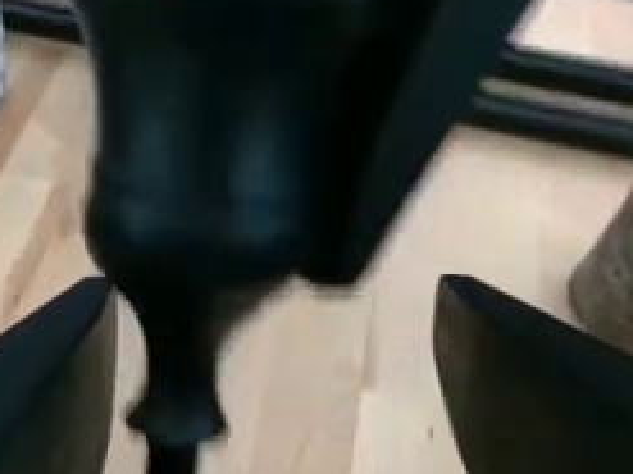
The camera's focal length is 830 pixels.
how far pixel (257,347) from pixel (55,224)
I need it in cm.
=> 14.1
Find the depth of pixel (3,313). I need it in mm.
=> 436
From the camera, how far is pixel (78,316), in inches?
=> 3.5
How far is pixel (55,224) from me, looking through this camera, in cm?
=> 47.7
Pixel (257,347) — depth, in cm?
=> 45.1
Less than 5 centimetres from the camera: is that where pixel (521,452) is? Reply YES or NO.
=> NO
